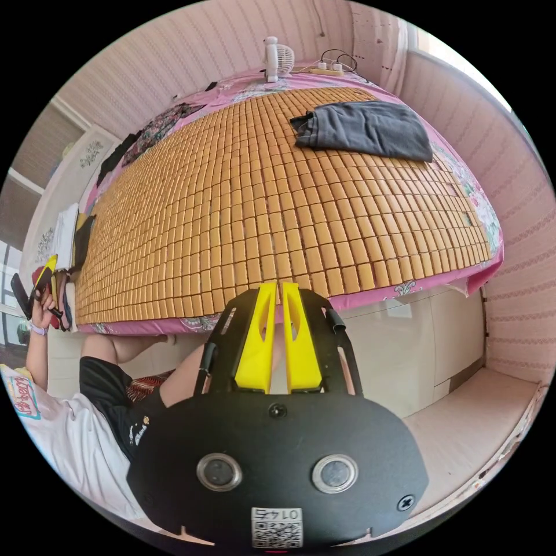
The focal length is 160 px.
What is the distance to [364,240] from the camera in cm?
23.3

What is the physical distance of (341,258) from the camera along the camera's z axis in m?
0.237

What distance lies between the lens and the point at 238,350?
7.0cm

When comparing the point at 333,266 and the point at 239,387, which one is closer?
the point at 239,387

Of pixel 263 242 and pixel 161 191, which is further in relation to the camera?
pixel 161 191

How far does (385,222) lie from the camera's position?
9.03 inches

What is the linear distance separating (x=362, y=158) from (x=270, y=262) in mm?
303

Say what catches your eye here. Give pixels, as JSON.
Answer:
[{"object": "power strip", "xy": [327, 70]}, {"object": "gray shirt", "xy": [362, 128]}]

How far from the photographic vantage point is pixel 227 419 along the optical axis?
0.040 m

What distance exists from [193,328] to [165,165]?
0.572 m

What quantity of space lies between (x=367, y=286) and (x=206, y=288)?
0.271 meters

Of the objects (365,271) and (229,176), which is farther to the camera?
(229,176)

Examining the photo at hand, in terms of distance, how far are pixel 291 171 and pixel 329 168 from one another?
77 mm

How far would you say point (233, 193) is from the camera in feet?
0.994

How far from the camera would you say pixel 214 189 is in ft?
1.043

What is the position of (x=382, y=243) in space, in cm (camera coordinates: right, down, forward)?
(17.1, -6.3, 22.6)

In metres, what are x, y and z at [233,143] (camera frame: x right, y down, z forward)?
(-0.122, -0.390, 0.348)

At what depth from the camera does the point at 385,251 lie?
0.730ft
